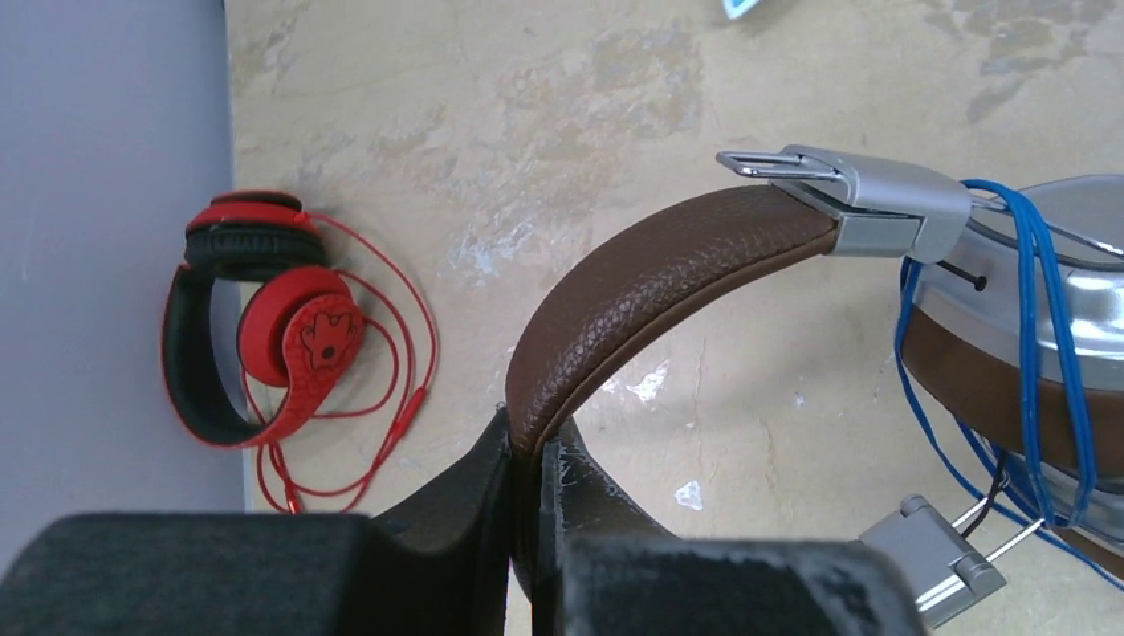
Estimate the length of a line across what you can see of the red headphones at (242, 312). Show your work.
Real size ~ 15.3 cm
Edge pixels: (192, 221), (303, 423)
Size in the image = sqrt((303 - 192)**2 + (423 - 221)**2) = 230 px
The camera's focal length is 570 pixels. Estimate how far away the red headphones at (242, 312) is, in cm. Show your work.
Depth = focal length * real size / size in the image = 570 * 15.3 / 230 = 37.9 cm
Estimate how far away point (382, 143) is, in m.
0.439
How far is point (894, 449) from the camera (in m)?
0.310
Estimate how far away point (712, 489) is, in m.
0.337
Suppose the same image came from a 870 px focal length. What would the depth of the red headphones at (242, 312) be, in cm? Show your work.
Depth = focal length * real size / size in the image = 870 * 15.3 / 230 = 57.9 cm
